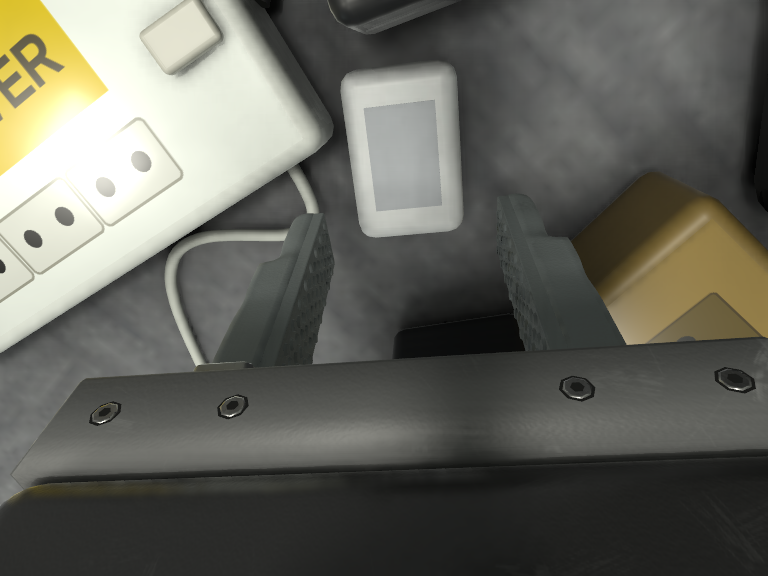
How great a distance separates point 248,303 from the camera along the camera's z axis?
0.396ft

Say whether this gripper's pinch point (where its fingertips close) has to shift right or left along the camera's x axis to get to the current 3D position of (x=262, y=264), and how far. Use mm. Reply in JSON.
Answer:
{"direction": "left", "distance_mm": 43}

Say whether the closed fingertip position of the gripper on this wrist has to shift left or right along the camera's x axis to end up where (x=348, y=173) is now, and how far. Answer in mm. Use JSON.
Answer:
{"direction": "left", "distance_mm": 24}

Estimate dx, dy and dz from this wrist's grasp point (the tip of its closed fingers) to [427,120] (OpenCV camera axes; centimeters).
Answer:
(0.6, -3.8, 0.4)

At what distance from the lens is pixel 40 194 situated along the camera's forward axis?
0.179 meters

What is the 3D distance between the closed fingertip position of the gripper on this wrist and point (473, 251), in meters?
0.061

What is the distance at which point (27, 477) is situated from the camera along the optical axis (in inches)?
2.73

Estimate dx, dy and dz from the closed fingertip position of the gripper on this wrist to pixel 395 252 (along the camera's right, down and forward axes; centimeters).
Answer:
(-0.4, 0.3, 5.6)

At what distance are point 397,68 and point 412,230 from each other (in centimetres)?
5.6

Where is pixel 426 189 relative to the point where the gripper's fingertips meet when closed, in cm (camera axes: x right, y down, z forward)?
(0.6, -1.7, 1.4)

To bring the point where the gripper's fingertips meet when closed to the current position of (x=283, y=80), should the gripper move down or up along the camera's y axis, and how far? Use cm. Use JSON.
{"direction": "up", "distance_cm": 4.9}

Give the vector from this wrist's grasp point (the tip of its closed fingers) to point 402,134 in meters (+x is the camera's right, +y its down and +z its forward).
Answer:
(-0.003, -0.034, 0.007)

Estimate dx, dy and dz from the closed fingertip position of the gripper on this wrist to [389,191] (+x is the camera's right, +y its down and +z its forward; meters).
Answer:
(-0.007, -0.016, 0.015)

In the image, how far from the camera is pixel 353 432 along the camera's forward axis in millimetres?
68

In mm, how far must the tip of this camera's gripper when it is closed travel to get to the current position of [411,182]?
23

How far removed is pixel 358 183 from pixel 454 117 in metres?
0.040

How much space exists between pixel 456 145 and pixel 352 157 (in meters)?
0.037

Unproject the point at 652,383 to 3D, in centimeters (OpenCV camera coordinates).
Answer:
(3.7, 1.3, 6.8)

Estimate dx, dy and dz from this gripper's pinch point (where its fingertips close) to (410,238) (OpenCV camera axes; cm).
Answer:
(0.2, -0.3, 5.2)

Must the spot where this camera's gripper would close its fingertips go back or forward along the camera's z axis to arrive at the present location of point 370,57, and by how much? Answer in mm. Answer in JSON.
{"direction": "forward", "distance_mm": 23}
